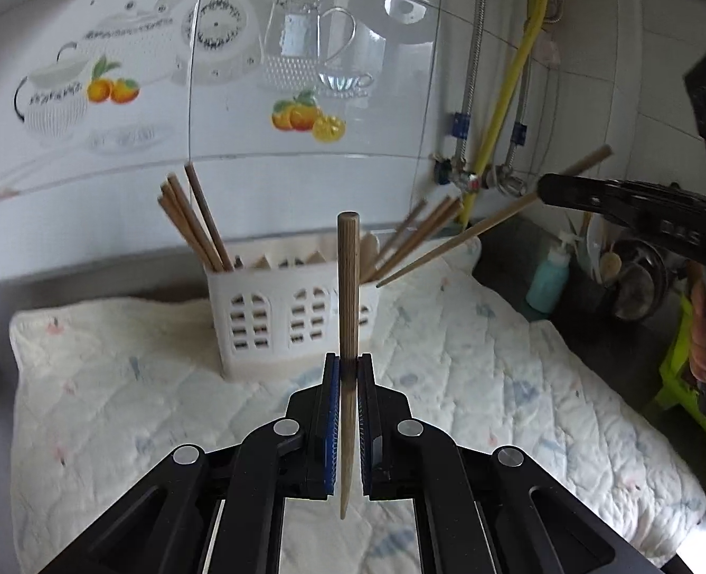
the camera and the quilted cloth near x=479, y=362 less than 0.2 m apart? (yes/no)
no
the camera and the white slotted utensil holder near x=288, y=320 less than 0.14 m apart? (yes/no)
no
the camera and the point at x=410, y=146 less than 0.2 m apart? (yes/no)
no
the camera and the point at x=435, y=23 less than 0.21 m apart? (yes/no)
no
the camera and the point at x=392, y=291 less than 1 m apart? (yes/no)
yes
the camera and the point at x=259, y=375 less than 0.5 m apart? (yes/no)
yes
